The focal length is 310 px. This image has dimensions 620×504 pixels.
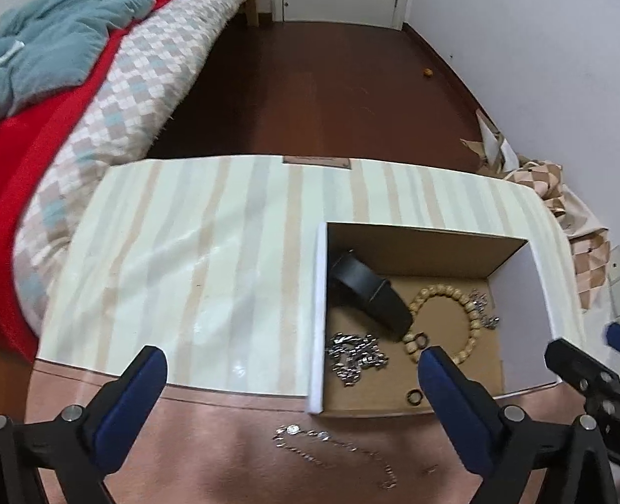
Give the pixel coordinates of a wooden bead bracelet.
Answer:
(463, 319)

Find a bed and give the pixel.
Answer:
(40, 120)

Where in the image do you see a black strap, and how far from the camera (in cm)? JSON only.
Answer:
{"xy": [369, 289], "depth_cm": 19.1}

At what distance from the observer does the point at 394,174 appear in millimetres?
317

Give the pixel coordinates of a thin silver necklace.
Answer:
(323, 436)

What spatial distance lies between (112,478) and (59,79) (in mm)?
566

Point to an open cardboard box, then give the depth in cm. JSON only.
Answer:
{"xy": [518, 309], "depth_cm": 20.9}

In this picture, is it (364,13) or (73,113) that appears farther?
(364,13)

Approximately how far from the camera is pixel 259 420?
193 mm

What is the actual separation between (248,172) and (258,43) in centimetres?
161.0

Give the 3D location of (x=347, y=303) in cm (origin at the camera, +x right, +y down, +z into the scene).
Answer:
(3.0, 4.1, 24.0)

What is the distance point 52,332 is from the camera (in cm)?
20.1

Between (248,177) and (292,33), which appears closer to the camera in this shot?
(248,177)

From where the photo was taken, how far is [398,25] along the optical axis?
5.542ft

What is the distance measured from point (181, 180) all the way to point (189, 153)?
73.6 centimetres

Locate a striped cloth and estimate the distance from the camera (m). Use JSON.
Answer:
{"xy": [209, 269], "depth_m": 0.248}

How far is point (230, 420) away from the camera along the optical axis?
191 mm

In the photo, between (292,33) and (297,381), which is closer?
(297,381)

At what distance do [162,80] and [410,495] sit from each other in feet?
2.069

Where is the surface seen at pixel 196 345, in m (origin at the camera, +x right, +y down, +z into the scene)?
(-0.087, 0.072, 0.216)

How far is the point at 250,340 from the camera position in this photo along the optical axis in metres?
0.222

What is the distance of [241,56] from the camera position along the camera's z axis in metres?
1.336

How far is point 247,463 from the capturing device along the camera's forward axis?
0.175m
